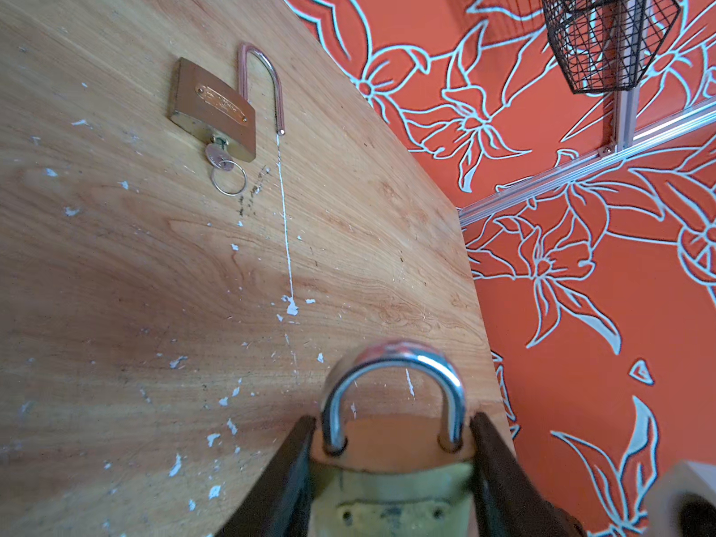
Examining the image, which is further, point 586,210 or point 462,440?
point 586,210

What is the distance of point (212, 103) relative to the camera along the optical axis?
0.216 meters

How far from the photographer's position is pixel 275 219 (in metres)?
0.254

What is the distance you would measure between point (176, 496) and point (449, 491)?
0.140 m

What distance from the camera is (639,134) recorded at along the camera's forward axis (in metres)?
0.590

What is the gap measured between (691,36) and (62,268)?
821mm

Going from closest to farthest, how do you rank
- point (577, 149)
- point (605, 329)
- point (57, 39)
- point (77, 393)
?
point (77, 393)
point (57, 39)
point (605, 329)
point (577, 149)

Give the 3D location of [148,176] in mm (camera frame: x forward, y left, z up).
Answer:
(185, 119, 50)

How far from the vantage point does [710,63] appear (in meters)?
0.467

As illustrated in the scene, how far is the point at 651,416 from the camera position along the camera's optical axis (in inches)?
19.84

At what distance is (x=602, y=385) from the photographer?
1.841 ft

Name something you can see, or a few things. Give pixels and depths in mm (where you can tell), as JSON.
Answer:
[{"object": "brass padlock", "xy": [392, 464], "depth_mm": 74}, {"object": "closed silver shackle", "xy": [395, 353], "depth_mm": 74}, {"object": "ring", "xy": [245, 184]}]

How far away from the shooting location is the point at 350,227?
33.9cm

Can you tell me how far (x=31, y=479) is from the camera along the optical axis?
0.123 meters

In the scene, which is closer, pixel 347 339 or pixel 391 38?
pixel 347 339

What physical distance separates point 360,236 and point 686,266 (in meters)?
0.654

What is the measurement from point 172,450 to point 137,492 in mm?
17

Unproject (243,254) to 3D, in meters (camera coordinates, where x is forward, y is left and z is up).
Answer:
(0.219, 0.078, 0.010)
